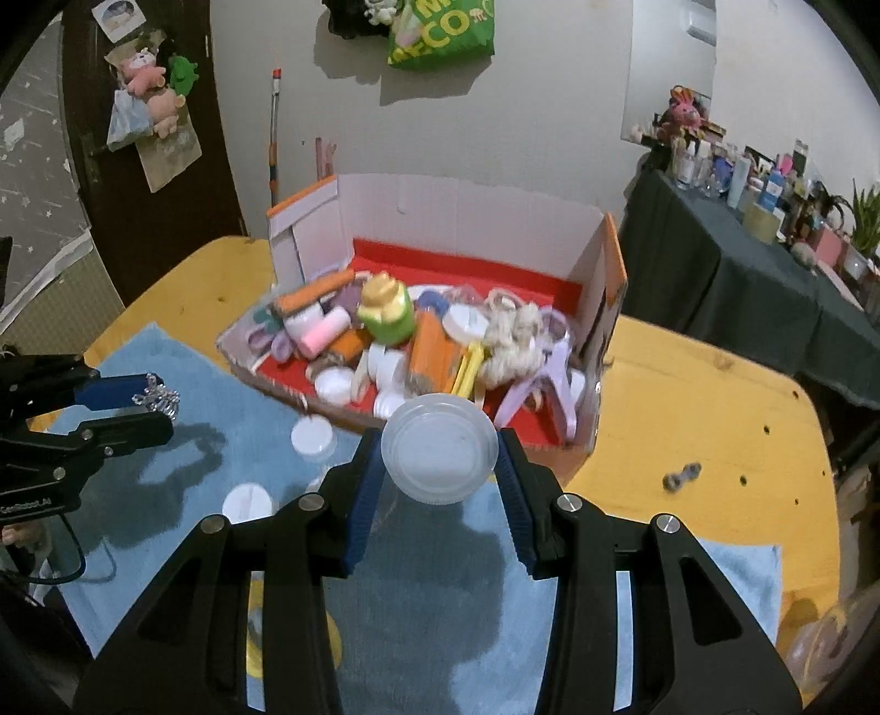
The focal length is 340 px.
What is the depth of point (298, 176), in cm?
127.5
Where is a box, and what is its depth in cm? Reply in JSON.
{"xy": [426, 229], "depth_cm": 33.3}
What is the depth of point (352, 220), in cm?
35.0
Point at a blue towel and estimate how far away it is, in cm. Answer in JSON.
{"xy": [444, 624], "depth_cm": 13.9}
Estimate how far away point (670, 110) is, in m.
0.660
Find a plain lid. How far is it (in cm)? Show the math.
Position in the image: (438, 443)
Endpoints: (402, 490), (475, 406)
Span in pixels = √((475 - 402)² + (490 - 406)²) = 111 px
True span ≈ 4.1 cm
Depth = focal length × true span / span in pixels = 340 × 4.1 / 111 = 12.6 cm
